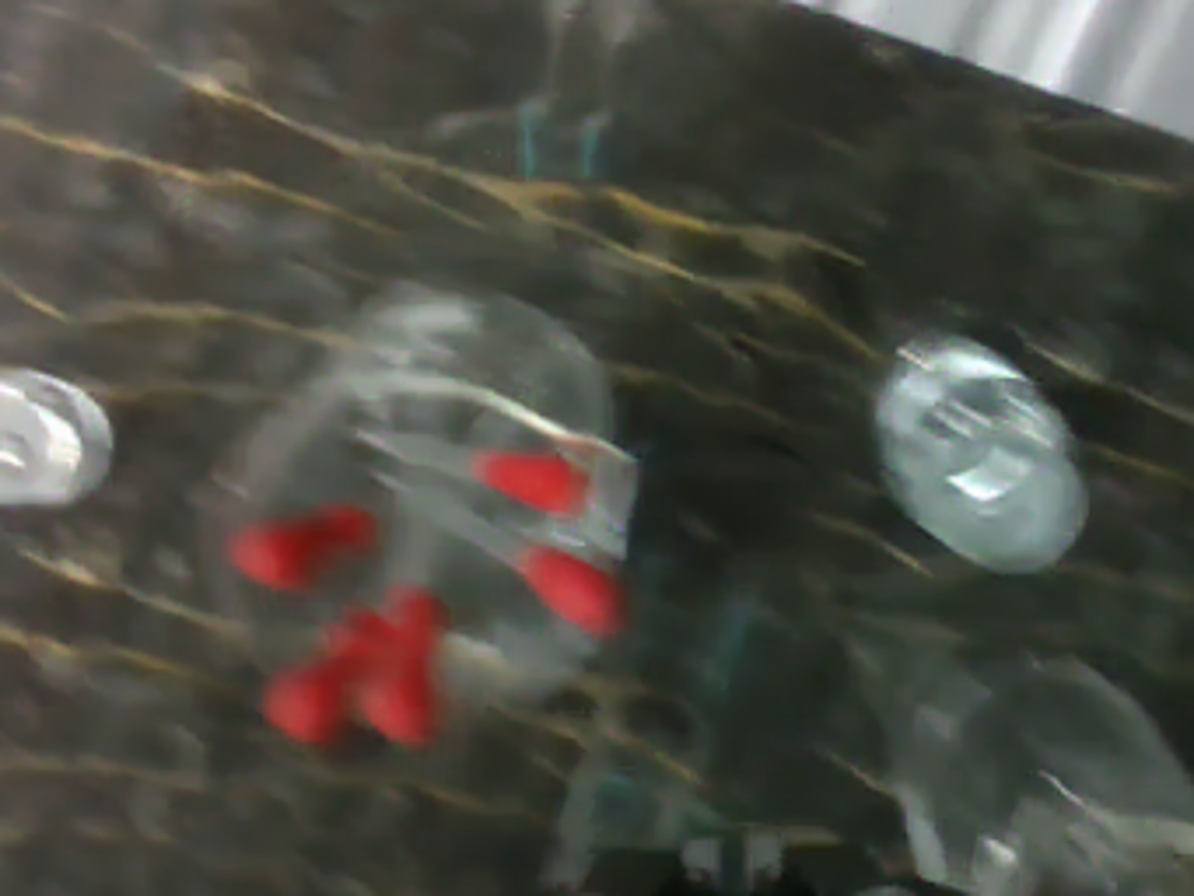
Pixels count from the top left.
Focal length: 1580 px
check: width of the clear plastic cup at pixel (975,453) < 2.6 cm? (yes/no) No.
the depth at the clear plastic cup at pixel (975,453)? About 47.8 cm.
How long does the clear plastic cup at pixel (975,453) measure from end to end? About 8.0 cm.
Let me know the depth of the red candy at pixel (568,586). About 48.4 cm.
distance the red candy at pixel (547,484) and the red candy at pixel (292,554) About 7.9 cm.
